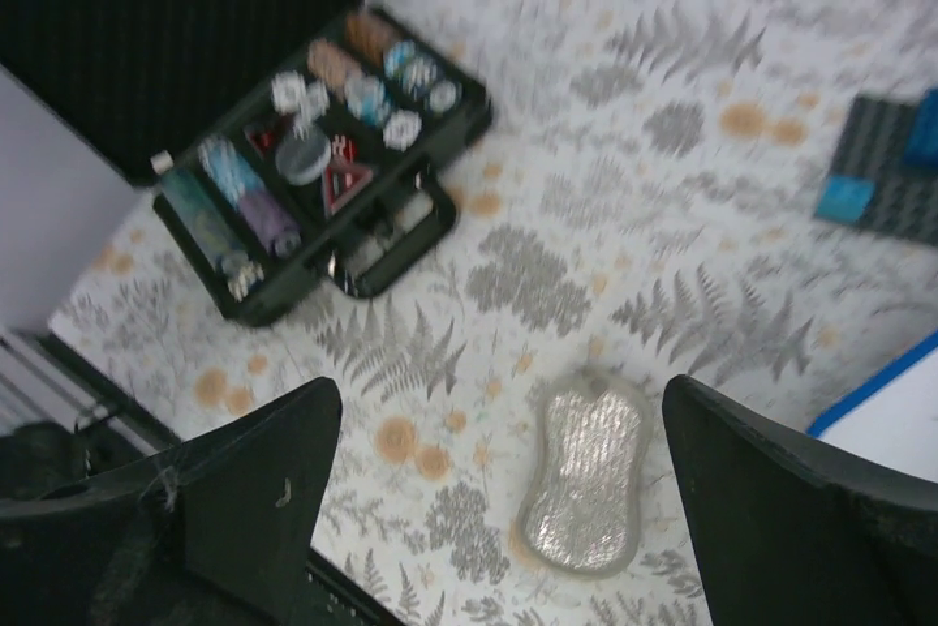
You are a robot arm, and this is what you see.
Compared with the jaws, the small blue block near (848, 192) is off to the right.
Moving straight along its axis, the tool tip reaches the level of the small blue block near (848, 192) after 26.9 cm.
